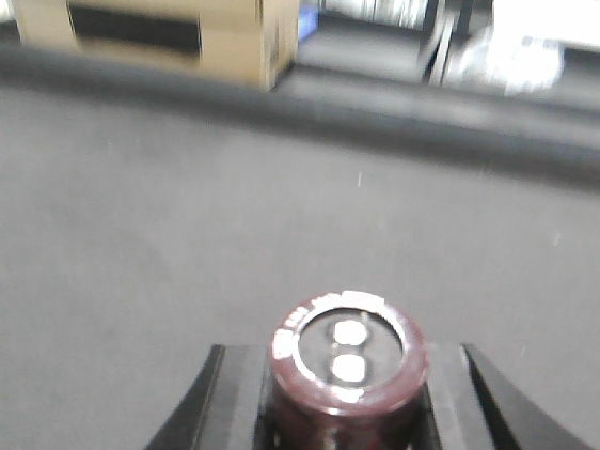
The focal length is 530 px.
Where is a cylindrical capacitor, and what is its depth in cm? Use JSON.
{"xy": [347, 355], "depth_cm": 9.9}
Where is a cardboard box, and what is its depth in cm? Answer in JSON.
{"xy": [240, 42], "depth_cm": 92.8}
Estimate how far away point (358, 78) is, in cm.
109.9
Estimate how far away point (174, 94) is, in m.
0.931
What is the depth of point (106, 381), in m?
0.490
